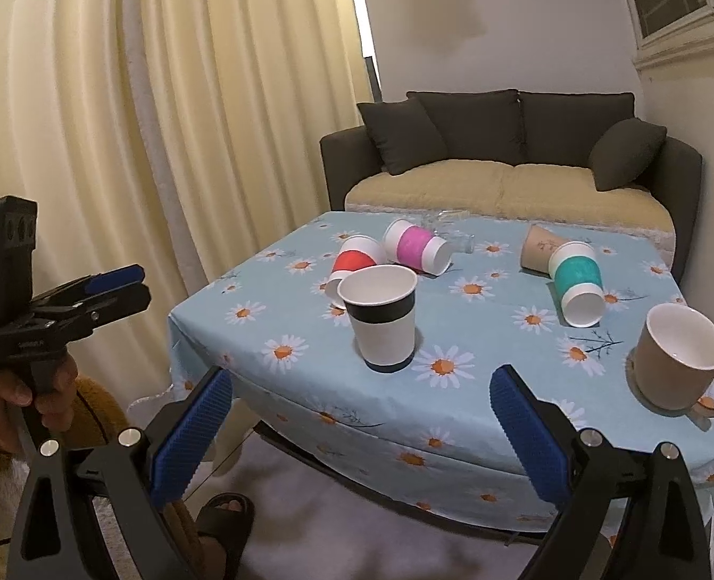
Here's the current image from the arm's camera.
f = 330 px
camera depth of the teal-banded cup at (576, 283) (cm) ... 30.3
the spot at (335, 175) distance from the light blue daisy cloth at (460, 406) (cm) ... 104.0
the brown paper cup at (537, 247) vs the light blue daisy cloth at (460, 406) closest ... light blue daisy cloth
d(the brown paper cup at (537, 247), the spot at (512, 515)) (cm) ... 34.8
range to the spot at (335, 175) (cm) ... 115.0
